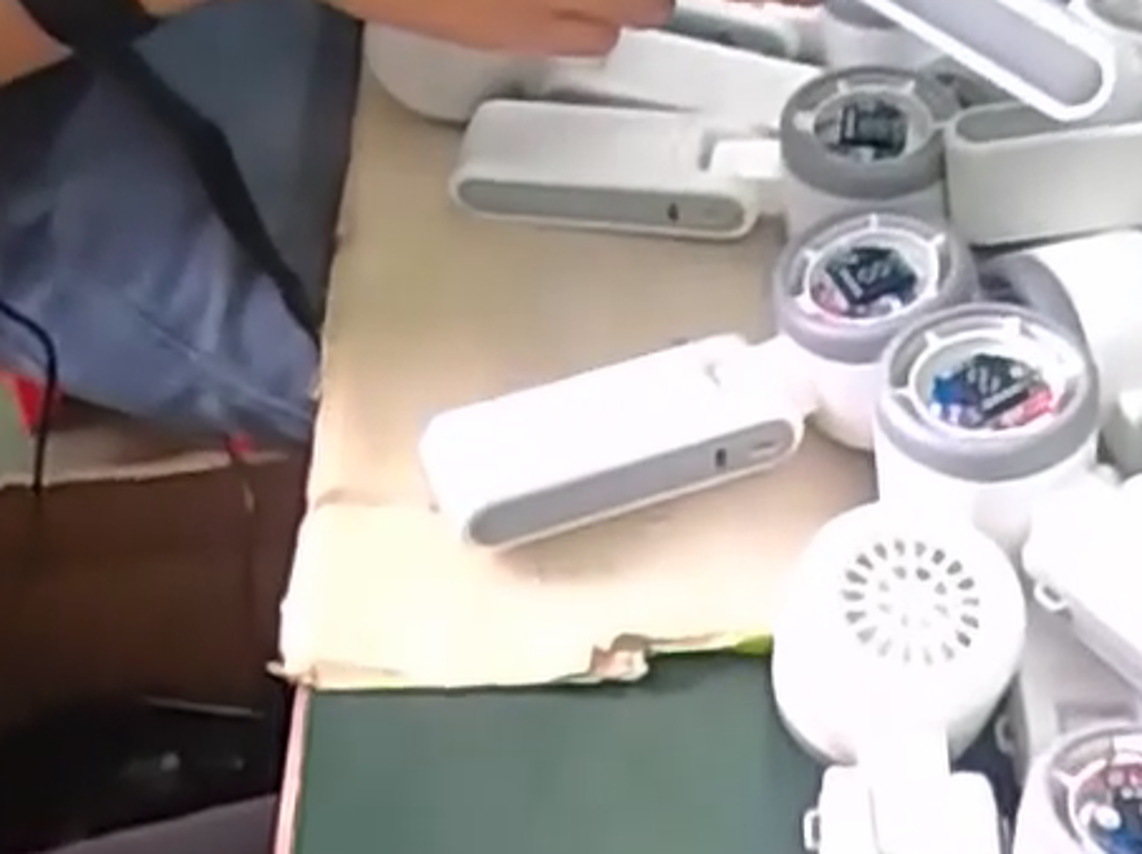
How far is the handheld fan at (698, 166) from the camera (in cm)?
54.7
